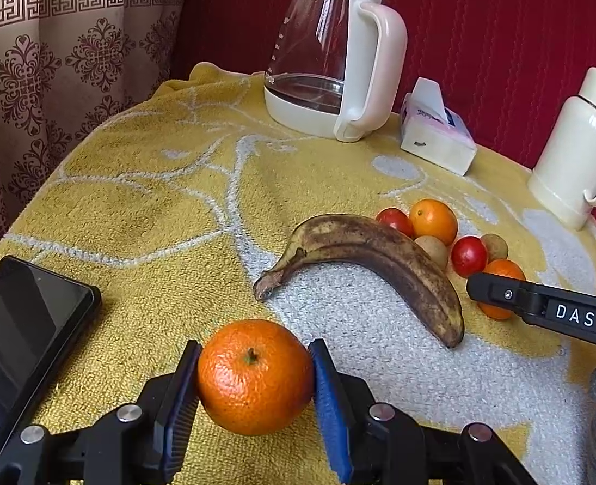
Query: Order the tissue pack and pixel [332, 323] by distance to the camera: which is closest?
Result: Pixel [332, 323].
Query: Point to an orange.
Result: [255, 376]
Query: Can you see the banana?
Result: Yes.
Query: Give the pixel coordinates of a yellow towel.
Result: [150, 209]
